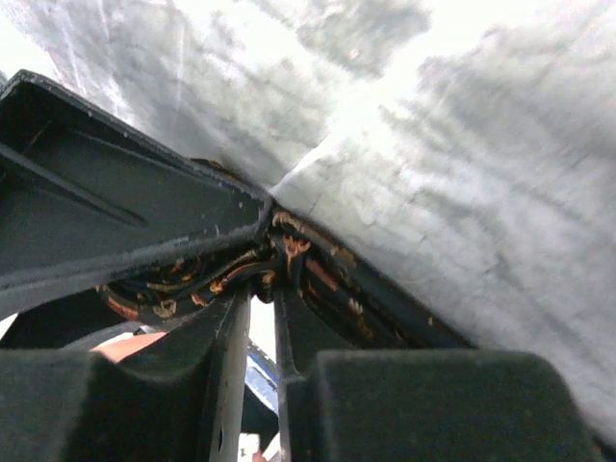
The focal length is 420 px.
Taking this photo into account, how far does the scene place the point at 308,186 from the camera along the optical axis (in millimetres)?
105

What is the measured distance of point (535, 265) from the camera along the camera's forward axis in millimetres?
69

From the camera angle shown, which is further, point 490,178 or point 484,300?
point 484,300

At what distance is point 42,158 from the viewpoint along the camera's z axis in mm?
118

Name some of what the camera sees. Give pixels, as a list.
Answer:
- tie [291,252]

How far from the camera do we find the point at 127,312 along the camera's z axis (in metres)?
0.140

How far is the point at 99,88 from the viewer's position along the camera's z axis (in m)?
0.179

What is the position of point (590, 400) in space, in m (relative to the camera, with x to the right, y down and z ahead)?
(0.054, 0.033, 0.084)

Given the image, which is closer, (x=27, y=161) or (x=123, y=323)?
(x=27, y=161)

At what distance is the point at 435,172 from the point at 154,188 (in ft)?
0.268

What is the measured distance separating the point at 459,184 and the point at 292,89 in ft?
0.121

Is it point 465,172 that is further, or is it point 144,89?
point 144,89

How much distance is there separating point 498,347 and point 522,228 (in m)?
0.039

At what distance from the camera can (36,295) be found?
0.336ft

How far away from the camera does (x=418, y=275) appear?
3.83 inches

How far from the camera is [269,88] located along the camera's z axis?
0.088 m

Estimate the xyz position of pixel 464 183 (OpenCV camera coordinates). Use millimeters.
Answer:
(25, -8, 68)

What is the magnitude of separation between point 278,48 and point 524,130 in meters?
0.045
